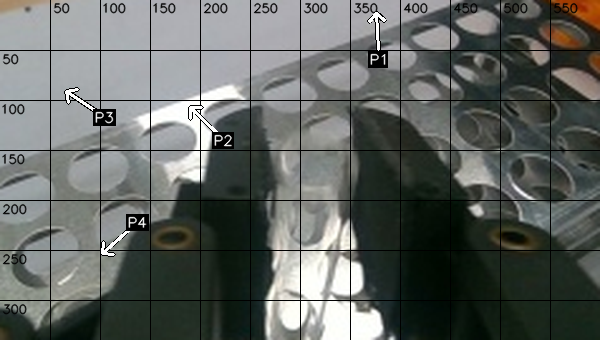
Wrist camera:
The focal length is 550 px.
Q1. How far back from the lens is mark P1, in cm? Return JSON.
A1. {"result_cm": 35.8}

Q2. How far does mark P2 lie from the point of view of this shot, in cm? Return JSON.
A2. {"result_cm": 18.5}

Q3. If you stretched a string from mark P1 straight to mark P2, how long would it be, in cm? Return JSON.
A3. {"result_cm": 20.9}

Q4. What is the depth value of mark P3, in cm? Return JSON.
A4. {"result_cm": 29.3}

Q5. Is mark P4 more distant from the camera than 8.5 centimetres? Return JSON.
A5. {"result": true}

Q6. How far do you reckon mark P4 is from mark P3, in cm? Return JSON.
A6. {"result_cm": 17.8}

